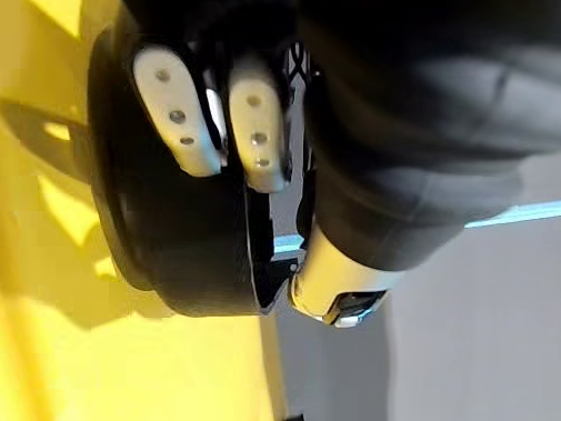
Along the optical axis, the surface at 124,324 is offset behind the surface at 92,389 by 0.021 meters.
The distance separating the surface at 124,324 and the surface at 92,389 is roughly 0.024 meters.
Seen from the camera, of the surface at 484,218 and the surface at 530,321 the further one is the surface at 530,321.
The depth of the surface at 496,409 is 0.752 meters.
The distance separating the surface at 484,218 and the surface at 42,113 is roughly 0.110 meters.
The surface at 42,113 lies at roughly 0.094 meters from the camera.
From the look of it, the surface at 21,387 is 0.076 meters from the camera.
